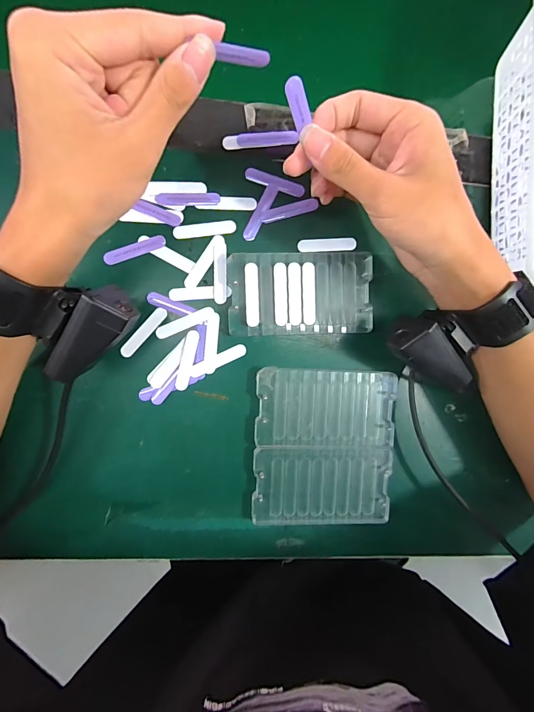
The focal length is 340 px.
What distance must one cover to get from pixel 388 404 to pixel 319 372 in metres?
0.073

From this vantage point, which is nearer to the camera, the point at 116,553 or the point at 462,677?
the point at 462,677

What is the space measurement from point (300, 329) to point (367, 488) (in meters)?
0.155

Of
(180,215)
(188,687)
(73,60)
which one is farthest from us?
(180,215)

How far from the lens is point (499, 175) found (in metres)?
0.288

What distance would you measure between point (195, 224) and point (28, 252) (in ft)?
0.438

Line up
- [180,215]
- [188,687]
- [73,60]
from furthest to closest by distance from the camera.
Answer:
[180,215] > [188,687] > [73,60]

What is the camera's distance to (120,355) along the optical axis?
28.7cm

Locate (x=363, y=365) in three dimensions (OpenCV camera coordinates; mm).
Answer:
(88, 9, 313)

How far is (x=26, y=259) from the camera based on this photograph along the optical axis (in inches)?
7.30

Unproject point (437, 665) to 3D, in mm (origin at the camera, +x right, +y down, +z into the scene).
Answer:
(116, 210, 234)

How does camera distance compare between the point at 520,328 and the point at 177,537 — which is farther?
the point at 177,537

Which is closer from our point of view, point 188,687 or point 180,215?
point 188,687

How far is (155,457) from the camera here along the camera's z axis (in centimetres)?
29.7

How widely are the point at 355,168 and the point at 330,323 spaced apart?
12.1 cm

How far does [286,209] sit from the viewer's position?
0.294 m

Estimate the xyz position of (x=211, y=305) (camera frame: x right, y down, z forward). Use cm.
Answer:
(-4.7, -4.3, 29.1)

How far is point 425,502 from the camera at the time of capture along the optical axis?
327 mm

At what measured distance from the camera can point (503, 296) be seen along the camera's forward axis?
220 mm

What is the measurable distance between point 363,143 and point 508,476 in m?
0.321

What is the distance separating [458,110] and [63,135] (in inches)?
14.21

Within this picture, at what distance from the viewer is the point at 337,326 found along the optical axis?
29.4cm

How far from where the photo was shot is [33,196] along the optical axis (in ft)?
0.580
